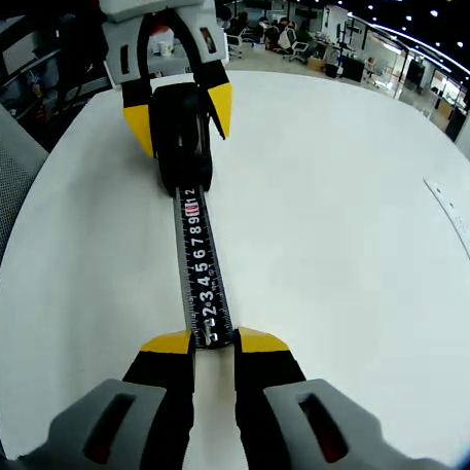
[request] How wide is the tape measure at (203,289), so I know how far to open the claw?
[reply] The tape measure at (203,289) has a width of 2.5 cm.
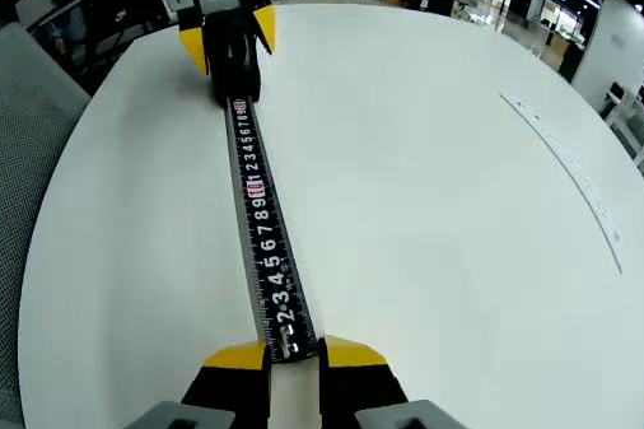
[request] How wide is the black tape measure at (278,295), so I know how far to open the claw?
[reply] The black tape measure at (278,295) has a width of 2.5 cm.
